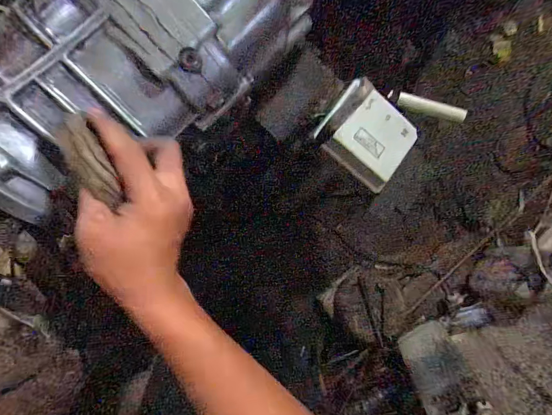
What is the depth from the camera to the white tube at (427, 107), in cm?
44.0
